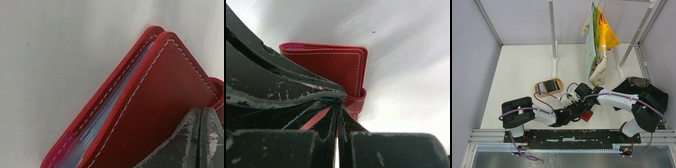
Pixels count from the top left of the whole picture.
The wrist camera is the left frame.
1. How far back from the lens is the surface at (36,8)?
11.4cm
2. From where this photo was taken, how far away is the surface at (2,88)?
11.4cm
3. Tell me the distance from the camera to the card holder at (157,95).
13.6cm
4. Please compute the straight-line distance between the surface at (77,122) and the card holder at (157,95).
3.3cm
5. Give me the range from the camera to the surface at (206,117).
12.7cm
